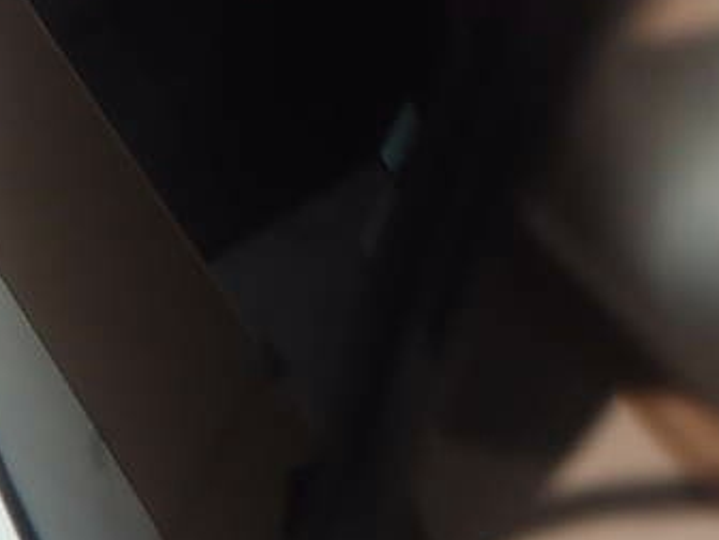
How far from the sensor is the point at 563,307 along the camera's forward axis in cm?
11.2

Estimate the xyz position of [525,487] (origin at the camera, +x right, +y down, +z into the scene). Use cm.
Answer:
(1.9, 2.5, 11.3)

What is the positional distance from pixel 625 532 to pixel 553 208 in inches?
1.45

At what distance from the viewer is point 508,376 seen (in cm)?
11.5

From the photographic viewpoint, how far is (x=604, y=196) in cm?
11.0

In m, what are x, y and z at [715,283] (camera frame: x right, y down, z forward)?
(0.037, 0.001, 0.103)

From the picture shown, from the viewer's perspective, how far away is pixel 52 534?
0.159 metres

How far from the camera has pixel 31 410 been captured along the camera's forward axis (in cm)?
16.7

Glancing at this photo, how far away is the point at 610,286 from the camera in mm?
109

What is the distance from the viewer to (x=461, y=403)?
4.67 inches

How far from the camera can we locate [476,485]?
0.117m

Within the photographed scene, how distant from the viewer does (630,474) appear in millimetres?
106

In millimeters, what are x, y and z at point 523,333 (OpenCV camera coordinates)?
(19, 7, 115)
